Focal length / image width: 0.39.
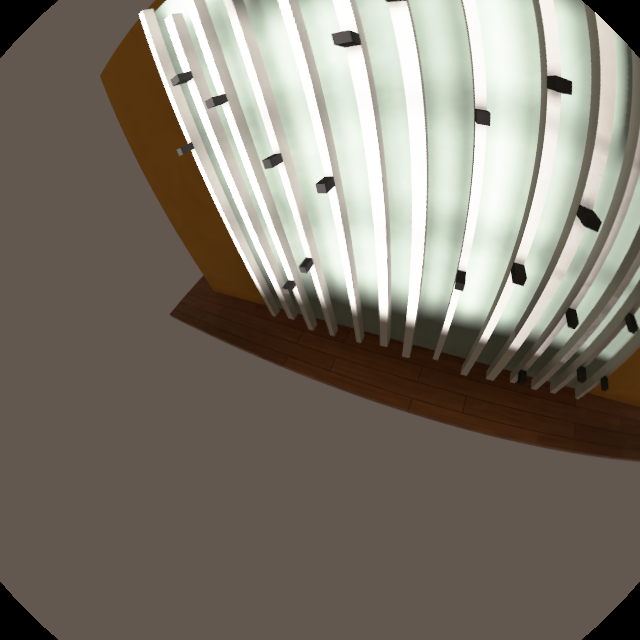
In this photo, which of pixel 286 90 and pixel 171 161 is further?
pixel 171 161

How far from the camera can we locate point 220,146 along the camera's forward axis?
68.9 centimetres

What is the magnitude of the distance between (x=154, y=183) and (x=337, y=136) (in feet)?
6.267

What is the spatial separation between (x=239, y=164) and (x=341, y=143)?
1.499 feet

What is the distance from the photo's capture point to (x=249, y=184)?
35.84 inches

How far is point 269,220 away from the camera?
35.32 inches

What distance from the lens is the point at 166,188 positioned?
5.265 ft

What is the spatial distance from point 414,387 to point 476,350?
75.5cm

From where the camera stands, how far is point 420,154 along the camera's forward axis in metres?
0.475

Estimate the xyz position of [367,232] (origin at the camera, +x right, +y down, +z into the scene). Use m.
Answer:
(0.174, -0.321, 0.864)

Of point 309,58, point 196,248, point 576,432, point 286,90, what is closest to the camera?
point 309,58

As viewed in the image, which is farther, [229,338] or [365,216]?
[229,338]

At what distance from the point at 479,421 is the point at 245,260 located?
1.726m

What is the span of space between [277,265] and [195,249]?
4.871 feet

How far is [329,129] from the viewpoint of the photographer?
21.70 inches

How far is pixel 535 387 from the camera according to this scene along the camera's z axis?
0.863 m

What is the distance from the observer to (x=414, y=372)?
165.3cm

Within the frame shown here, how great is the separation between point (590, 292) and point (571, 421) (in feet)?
4.376

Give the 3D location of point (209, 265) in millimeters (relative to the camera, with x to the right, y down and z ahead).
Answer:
(-1112, -549, 2299)

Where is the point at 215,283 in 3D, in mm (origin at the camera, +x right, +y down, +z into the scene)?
(-1151, -402, 2560)

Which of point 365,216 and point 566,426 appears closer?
point 365,216

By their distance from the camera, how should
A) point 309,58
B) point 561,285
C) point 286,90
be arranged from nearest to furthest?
1. point 309,58
2. point 286,90
3. point 561,285

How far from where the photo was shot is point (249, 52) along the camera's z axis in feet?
1.219
